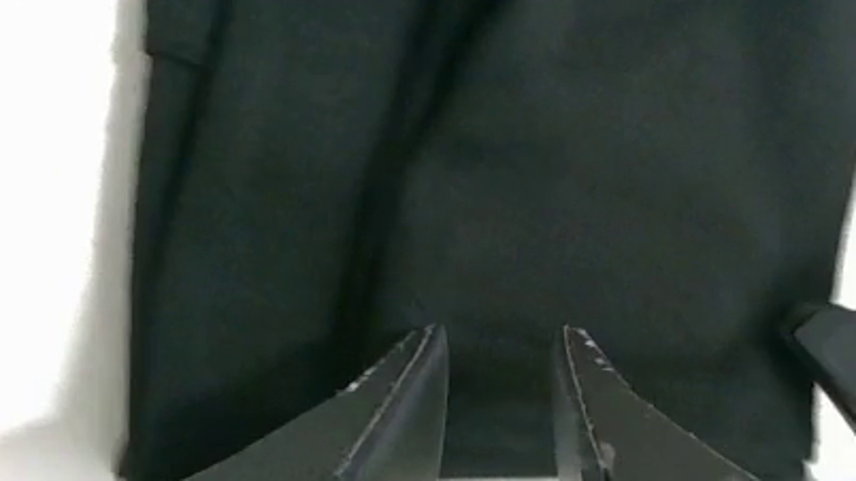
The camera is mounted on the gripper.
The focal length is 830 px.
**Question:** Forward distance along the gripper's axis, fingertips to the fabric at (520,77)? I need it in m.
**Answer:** 0.054 m or so.

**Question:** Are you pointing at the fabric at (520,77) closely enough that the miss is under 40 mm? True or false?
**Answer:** True.

